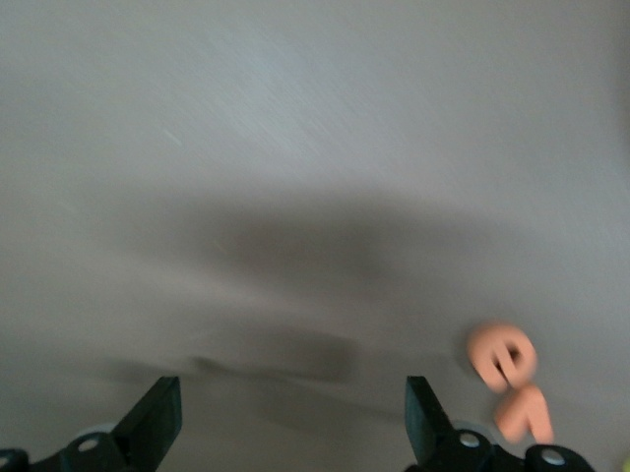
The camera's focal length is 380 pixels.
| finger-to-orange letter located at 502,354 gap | 8.9 cm |
